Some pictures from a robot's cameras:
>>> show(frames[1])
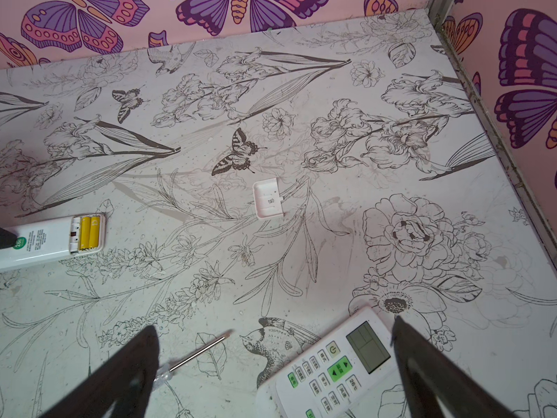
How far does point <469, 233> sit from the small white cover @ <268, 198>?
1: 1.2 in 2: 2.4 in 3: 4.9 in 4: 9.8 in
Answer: 4
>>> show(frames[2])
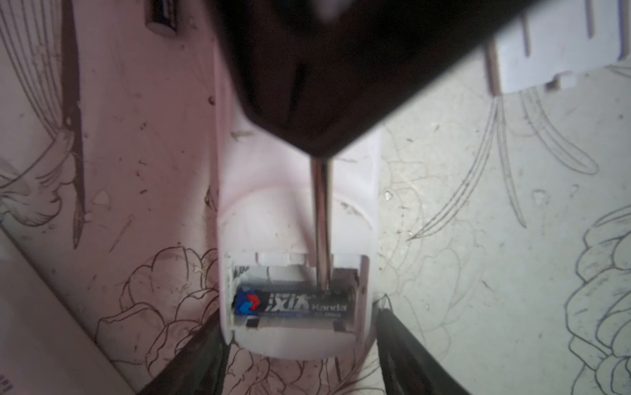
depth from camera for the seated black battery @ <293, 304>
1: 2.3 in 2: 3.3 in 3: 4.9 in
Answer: 2
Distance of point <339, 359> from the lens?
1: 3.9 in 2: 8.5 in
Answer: 1
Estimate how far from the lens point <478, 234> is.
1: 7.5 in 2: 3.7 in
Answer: 2
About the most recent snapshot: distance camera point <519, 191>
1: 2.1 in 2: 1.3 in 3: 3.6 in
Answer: 3
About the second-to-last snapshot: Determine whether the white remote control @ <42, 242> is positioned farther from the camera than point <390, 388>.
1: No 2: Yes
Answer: 2
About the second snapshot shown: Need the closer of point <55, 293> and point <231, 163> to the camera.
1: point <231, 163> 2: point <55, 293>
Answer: 1
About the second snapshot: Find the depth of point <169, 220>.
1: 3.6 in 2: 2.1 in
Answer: 1
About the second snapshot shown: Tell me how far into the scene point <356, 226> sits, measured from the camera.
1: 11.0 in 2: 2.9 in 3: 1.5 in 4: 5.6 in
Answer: 2
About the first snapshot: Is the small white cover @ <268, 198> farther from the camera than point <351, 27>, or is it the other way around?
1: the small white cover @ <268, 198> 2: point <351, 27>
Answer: 2
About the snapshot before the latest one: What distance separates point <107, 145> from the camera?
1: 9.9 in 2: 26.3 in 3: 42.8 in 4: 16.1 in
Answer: 4
